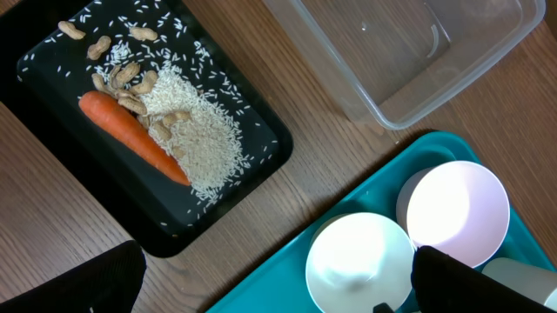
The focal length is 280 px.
**How far is the fingertip position from the orange carrot located at (130, 135)?**
248 mm

**Is the black tray located at (148, 200) sitting left or right of the fingertips?**
left

